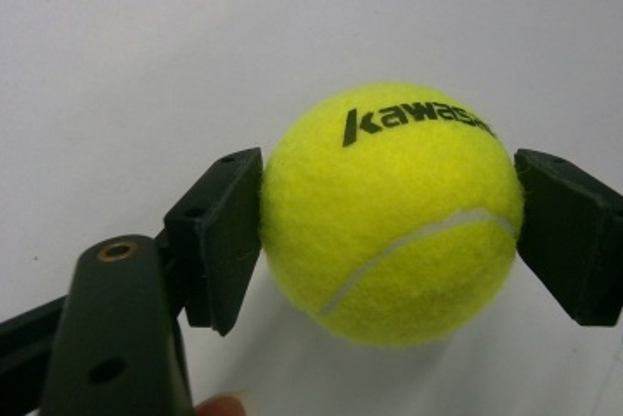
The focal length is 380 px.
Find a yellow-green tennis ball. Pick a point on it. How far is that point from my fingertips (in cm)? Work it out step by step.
Where the fingertips would meet: at (379, 191), depth ≈ 10.8 cm
Yellow-green tennis ball: at (391, 203), depth ≈ 6.4 cm
Forward = object depth − fingertip depth = 6.4 − 10.8 = -4.4 cm
Right of the fingertips ≈ 0.0 cm
Down from the fingertips ≈ 0.4 cm
Straight-line distance = √(forward² + right² + down²) = √((-4.4)² + 0.0² + 0.4²) = 4.4 cm
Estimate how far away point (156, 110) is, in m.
0.154
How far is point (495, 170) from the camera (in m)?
0.073
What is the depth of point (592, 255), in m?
0.074
